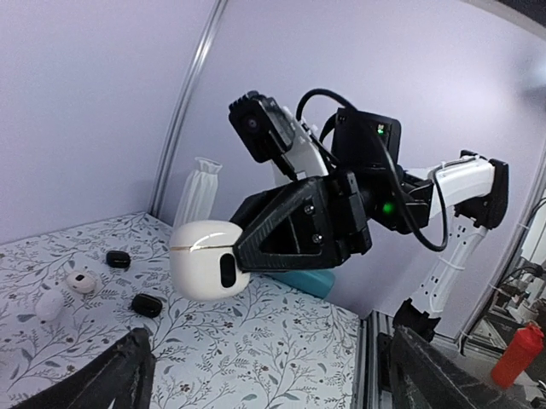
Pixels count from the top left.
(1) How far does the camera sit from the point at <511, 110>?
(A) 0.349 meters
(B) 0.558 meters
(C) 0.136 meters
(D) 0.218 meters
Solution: B
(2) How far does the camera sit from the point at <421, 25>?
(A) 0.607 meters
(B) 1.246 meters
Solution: A
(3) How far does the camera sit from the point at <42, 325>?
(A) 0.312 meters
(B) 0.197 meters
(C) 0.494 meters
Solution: A
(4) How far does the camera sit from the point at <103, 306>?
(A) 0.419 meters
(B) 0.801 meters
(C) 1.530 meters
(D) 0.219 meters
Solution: A
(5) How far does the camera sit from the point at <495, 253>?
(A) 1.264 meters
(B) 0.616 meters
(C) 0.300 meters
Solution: B
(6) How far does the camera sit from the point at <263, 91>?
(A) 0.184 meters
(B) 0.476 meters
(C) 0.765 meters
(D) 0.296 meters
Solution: C
